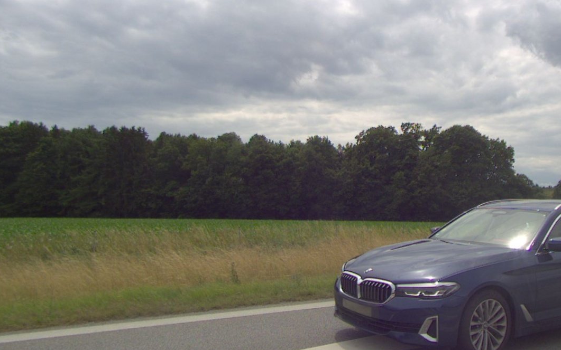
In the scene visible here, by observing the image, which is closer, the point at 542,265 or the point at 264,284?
the point at 542,265

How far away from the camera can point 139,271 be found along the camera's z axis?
10.4 meters

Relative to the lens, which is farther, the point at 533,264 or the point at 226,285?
the point at 226,285

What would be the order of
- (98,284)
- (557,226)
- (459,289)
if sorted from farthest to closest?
1. (98,284)
2. (557,226)
3. (459,289)

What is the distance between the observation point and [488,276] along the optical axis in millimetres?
5281

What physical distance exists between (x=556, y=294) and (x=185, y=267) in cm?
740

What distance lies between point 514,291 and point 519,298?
74 mm

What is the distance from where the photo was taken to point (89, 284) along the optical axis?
988cm

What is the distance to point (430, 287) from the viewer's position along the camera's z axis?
573 cm

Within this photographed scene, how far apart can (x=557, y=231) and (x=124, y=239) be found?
16.8 metres

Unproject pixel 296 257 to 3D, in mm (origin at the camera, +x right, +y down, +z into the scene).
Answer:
(428, 2082, 13500)

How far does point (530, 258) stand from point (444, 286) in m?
0.96

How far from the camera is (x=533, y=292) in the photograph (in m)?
5.01

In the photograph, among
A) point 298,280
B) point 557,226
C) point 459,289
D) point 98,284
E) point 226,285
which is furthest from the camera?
point 98,284

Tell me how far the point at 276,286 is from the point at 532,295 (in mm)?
4107

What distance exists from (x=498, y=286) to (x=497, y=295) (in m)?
0.10

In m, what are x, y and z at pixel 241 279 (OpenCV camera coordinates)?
(-0.63, 1.71, 8.91)

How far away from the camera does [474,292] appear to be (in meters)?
5.16

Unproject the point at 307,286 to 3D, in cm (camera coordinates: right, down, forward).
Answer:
(43, 165, 793)

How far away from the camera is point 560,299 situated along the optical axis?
5.19 meters

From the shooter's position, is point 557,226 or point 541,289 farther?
point 557,226

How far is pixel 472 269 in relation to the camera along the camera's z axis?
5.41 meters

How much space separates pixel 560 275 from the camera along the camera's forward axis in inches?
204
